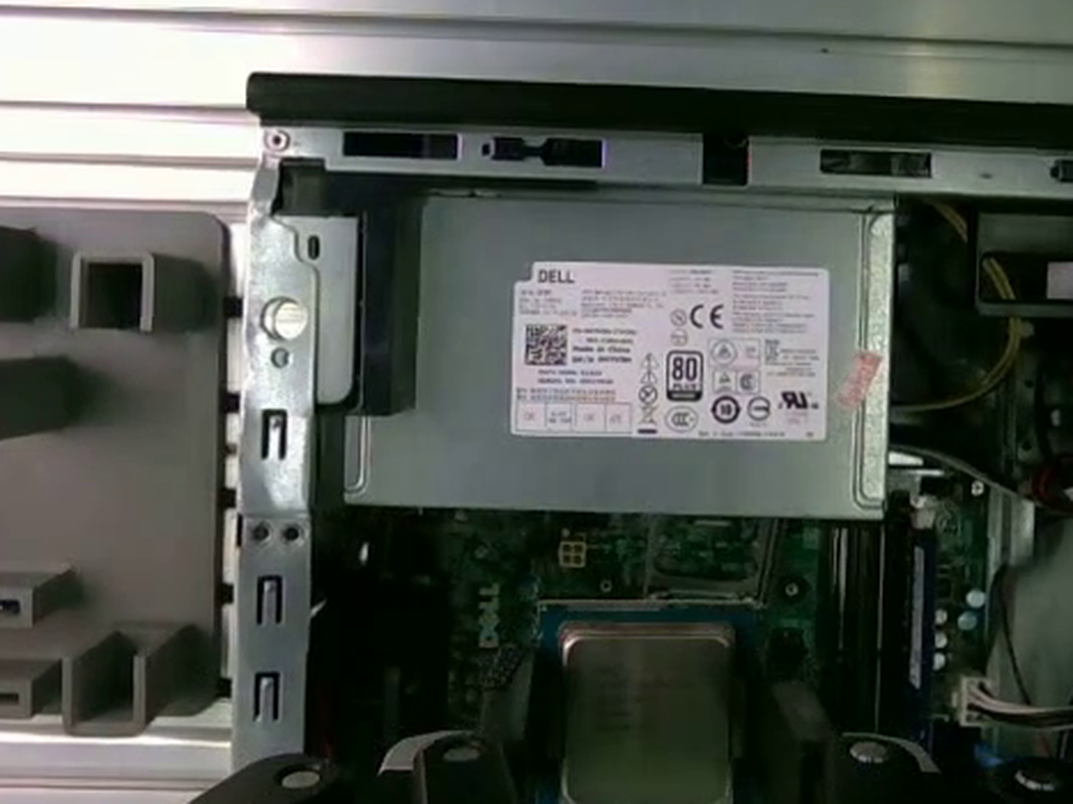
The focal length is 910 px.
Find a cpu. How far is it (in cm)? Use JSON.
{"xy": [646, 708], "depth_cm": 15.2}
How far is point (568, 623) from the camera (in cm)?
15.4
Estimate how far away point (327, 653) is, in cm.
22.6
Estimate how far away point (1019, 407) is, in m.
0.373
